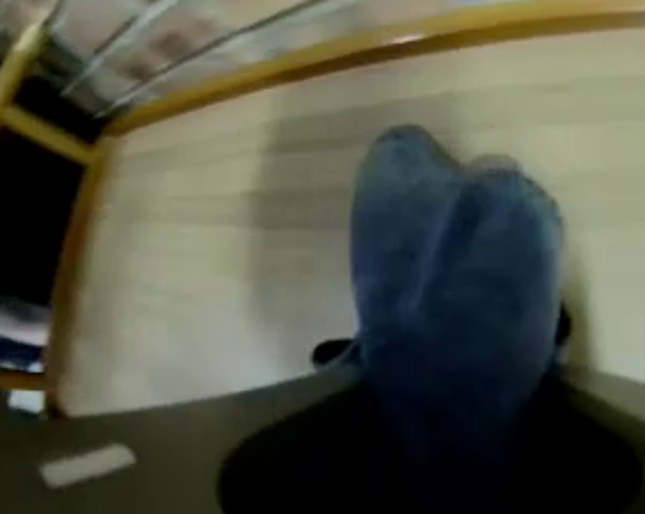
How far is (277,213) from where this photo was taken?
0.191 meters

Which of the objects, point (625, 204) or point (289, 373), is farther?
point (289, 373)

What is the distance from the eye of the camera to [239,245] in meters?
0.206

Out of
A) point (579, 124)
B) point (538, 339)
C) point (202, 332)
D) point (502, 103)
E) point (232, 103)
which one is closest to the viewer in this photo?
point (538, 339)

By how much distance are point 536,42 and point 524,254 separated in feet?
0.374

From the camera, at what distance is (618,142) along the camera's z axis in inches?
3.40

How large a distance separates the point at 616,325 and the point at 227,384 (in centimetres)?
18.1

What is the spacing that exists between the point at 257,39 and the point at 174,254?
0.166 meters

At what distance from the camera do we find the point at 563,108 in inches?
4.01

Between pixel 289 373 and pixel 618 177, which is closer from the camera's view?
pixel 618 177

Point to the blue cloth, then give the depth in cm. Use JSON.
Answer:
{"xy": [454, 286], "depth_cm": 7.4}

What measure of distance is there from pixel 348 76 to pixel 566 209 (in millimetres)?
140

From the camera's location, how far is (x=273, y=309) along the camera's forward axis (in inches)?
7.00

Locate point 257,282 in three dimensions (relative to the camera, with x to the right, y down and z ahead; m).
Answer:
(-0.034, 0.013, 0.189)

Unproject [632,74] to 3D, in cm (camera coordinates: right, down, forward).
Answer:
(11.5, -7.1, 8.4)

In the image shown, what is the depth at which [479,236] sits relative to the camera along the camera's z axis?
0.251ft

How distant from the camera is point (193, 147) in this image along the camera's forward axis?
10.74 inches

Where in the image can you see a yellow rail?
(529, 23)

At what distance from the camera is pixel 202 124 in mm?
273
